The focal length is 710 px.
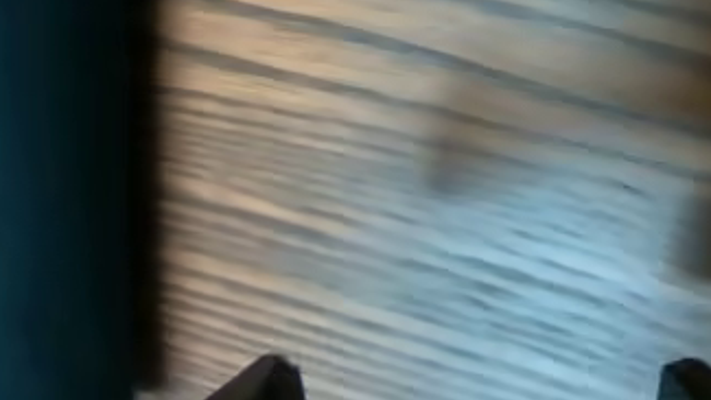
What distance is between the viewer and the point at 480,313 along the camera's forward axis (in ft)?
0.405

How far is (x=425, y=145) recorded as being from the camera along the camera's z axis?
0.369ft

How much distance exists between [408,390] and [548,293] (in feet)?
0.121

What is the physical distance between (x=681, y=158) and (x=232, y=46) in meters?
0.073

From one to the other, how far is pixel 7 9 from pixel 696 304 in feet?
0.382

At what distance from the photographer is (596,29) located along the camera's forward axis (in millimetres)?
93

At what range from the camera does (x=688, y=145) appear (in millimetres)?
95

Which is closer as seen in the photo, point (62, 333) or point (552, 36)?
point (552, 36)

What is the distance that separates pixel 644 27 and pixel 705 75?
0.011 meters

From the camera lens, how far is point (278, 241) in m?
0.134

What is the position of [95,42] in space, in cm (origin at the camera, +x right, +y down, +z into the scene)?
(-4.1, -2.6, 12.2)

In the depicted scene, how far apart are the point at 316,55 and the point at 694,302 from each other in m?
0.071

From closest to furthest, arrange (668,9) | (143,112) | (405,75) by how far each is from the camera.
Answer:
(668,9)
(405,75)
(143,112)

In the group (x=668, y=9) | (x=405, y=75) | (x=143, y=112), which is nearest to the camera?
(x=668, y=9)

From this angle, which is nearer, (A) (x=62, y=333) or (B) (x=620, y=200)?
(B) (x=620, y=200)

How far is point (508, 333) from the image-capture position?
12.3 cm

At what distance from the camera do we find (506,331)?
12.3 cm

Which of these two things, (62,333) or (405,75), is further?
(62,333)

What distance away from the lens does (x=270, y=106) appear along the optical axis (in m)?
0.121

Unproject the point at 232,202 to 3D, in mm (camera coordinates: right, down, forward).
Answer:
(-21, 0, 134)

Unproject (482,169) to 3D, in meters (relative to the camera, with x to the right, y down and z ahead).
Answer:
(0.020, -0.005, 0.110)

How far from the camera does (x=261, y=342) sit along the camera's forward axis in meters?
0.148
